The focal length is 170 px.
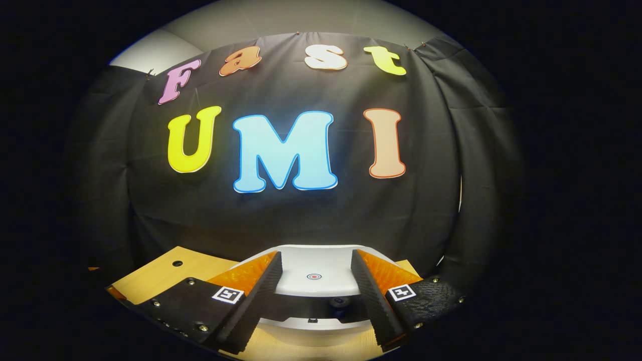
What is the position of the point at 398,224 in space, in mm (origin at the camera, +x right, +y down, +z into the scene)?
(304, 175, 546)

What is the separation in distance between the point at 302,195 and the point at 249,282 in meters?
0.424

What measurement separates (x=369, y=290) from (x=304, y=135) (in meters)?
0.478

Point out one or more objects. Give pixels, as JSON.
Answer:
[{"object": "lid", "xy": [313, 273]}, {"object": "bench", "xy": [160, 273]}, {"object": "bin", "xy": [313, 326]}]

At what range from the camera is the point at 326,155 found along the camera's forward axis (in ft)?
1.610

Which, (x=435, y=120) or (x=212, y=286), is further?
(x=435, y=120)

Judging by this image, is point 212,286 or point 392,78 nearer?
point 212,286

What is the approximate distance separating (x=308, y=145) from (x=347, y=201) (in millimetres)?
242

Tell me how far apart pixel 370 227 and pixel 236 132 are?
60.6cm

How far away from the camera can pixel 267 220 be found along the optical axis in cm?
50.5

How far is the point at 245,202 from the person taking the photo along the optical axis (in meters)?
0.492

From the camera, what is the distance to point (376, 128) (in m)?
0.503

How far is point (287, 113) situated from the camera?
0.475 metres

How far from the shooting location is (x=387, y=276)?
0.091 m

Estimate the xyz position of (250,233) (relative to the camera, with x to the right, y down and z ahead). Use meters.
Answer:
(-0.244, 0.197, 0.505)

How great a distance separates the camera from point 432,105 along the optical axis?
49.0 cm

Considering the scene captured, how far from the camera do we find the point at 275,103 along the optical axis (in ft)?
1.540

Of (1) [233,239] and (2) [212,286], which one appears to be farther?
(1) [233,239]
